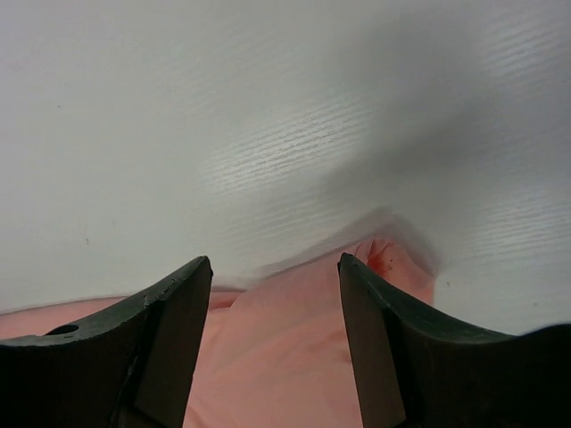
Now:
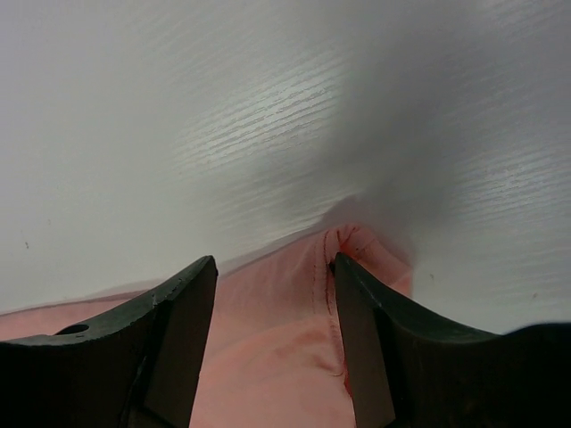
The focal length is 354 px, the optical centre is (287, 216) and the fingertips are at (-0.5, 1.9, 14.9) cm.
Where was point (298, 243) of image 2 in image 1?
[334, 253]
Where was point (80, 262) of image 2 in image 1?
[134, 260]
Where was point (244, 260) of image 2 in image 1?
[281, 267]
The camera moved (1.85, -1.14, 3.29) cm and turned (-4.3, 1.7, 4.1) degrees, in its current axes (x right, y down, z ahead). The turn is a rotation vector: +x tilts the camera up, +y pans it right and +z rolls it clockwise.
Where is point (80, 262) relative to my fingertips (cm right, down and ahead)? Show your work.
In image 1: (134, 260)
Lens distortion: small
With the camera's turn undone = (134, 260) rotated by (4.3, -1.7, -4.1) degrees = (125, 245)
Disparity in x = 125 - 80 = 45 px
Pixels from centre = 125 - 287 = -162 px
Depth = (focal length × move right - pixels from centre × move ahead) / disparity = (354 × 1.85 - (-162) × 3.29) / 45 = (654.9 - (-532.98)) / 45 = 1187.88 / 45 = 26.4 cm
Right of the camera ≈ -15.6 cm
Down from the camera ≈ 3.5 cm
From the fingertips = (right, down, depth) - fingertips = (-15.6, 3.5, 26.4) - (-0.5, 1.9, 14.9) = (-15.1, 1.6, 11.5) cm
Is that point where the fingertips would close? no
